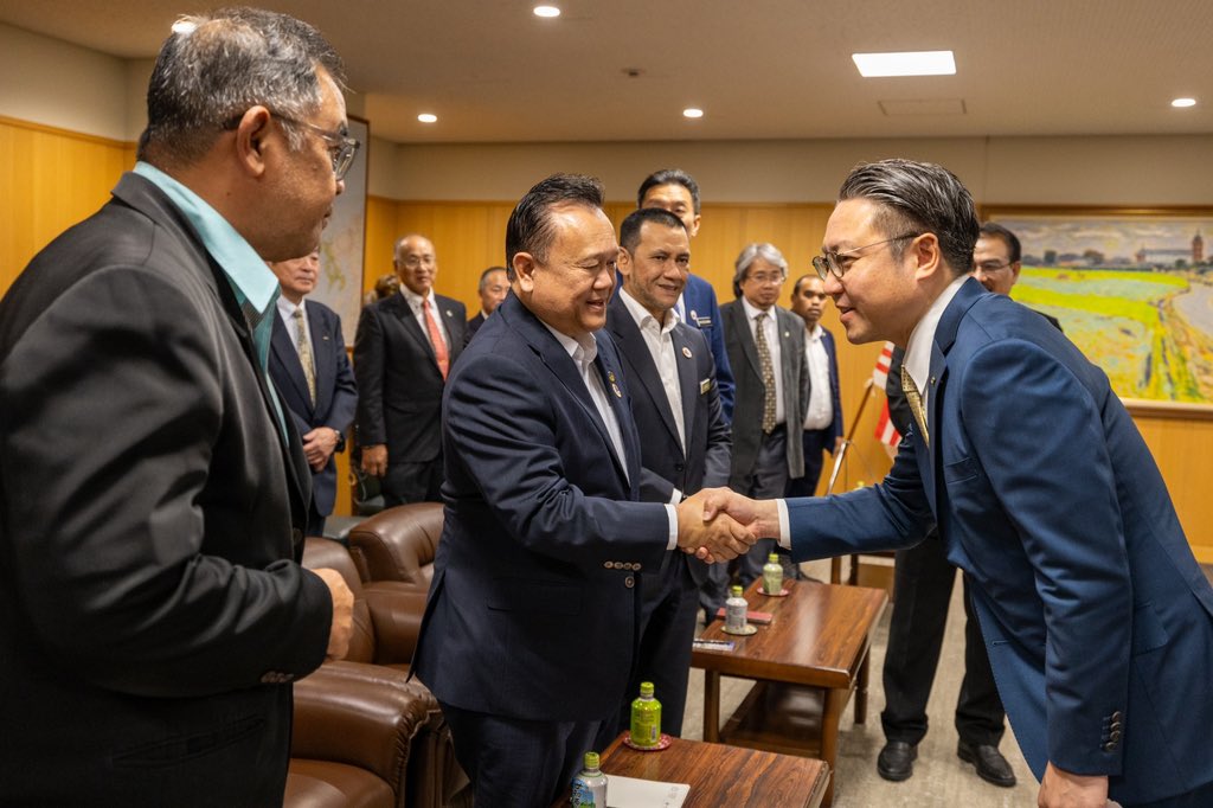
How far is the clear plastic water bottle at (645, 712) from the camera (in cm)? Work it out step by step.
Endpoints: (645, 681), (645, 749)
Real size ≈ 15.2 cm
Size in the image = 749 - 681 = 68 px
Focal length ≈ 1080 px
Distance = focal length * real size / size in the image = 1080 * 15.2 / 68 = 241.4 cm
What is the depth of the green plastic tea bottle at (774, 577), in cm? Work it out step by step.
Endpoints: (773, 553), (772, 596)
Real size ≈ 16.1 cm
Size in the image = sqrt((773 - 772)^2 + (596 - 553)^2) = 43 px
Distance = focal length * real size / size in the image = 1080 * 16.1 / 43 = 404.4 cm
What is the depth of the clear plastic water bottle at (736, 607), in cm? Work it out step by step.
Endpoints: (736, 585), (736, 635)
Real size ≈ 16.3 cm
Size in the image = 635 - 585 = 50 px
Distance = focal length * real size / size in the image = 1080 * 16.3 / 50 = 352.1 cm
